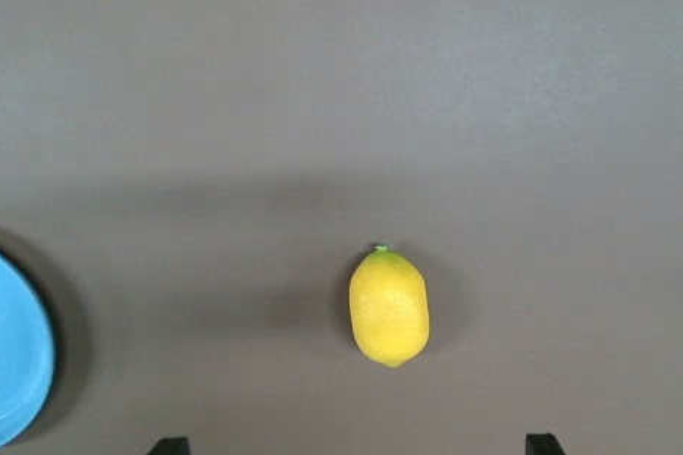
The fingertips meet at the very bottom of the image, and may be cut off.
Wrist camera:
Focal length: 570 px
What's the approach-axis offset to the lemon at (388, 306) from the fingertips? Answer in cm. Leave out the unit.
24.6
